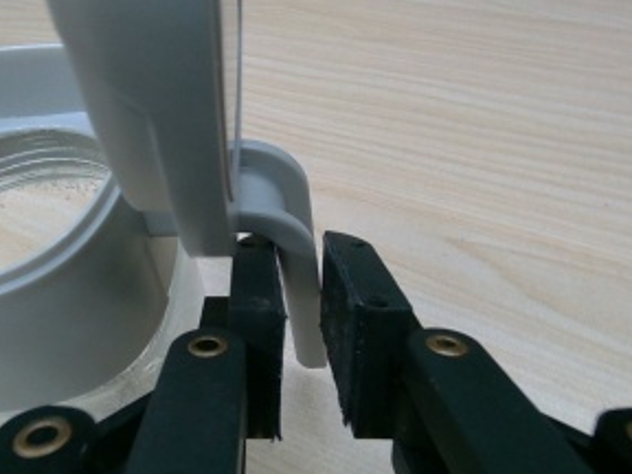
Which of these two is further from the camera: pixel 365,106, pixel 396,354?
pixel 365,106
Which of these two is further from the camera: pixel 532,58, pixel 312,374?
pixel 532,58
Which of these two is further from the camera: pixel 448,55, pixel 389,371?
pixel 448,55
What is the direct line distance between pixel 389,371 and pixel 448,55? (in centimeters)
27.4
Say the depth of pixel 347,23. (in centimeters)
33.9
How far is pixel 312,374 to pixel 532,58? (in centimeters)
24.6
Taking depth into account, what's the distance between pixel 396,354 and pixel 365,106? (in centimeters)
21.4
